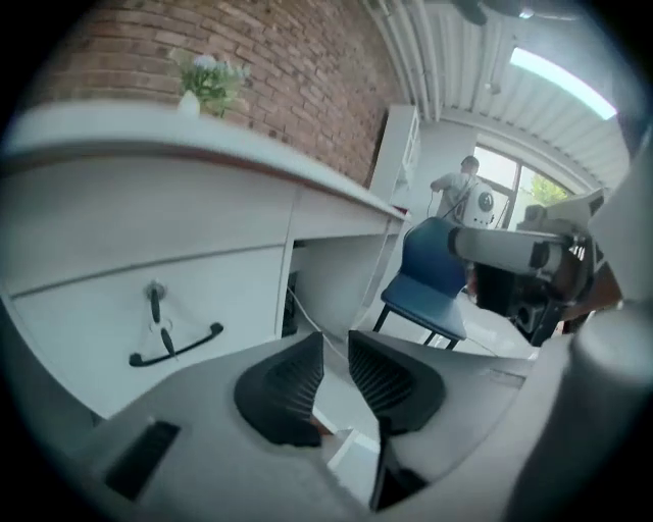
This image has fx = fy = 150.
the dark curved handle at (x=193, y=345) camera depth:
5.2 inches
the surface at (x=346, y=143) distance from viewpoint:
38.7 inches
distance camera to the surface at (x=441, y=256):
28.7 inches
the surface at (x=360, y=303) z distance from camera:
30.5 inches
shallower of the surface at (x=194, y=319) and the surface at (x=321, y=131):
the surface at (x=194, y=319)
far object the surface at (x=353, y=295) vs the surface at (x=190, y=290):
the surface at (x=353, y=295)
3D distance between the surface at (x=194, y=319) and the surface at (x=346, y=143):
51.1 inches
